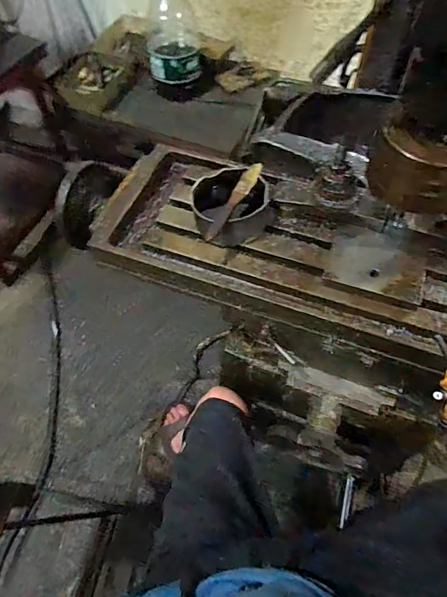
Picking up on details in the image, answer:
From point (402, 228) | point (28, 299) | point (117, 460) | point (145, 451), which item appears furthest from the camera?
point (28, 299)

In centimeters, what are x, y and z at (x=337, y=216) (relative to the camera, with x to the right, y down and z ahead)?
(16.7, -11.9, 59.5)

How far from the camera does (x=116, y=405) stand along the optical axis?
4.526ft

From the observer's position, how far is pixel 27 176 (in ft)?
6.07

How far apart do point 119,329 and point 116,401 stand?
263mm

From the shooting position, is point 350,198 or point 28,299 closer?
point 350,198

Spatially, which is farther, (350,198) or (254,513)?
(254,513)

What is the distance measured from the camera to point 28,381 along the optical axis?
149.1 cm

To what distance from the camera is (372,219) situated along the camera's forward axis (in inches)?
22.69

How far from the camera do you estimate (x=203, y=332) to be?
1513 millimetres

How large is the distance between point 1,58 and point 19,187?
1.790 feet

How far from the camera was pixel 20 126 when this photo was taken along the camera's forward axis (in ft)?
5.59

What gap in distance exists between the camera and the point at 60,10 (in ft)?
6.26

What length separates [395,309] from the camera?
53.8 centimetres

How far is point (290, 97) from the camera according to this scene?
752 millimetres

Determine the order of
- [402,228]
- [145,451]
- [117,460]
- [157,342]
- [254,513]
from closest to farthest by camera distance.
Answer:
[402,228] < [254,513] < [145,451] < [117,460] < [157,342]

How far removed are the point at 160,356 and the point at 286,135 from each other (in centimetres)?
94.7

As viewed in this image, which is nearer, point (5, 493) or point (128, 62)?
point (5, 493)

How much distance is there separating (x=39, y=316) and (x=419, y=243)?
1.42 m

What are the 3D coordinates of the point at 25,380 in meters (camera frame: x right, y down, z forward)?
(-0.708, 0.294, 1.499)

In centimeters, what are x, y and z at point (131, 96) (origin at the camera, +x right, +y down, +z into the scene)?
(-34.4, -75.7, 155.2)

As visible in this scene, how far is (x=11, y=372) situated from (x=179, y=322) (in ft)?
2.11

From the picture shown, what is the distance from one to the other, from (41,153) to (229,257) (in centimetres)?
158.0
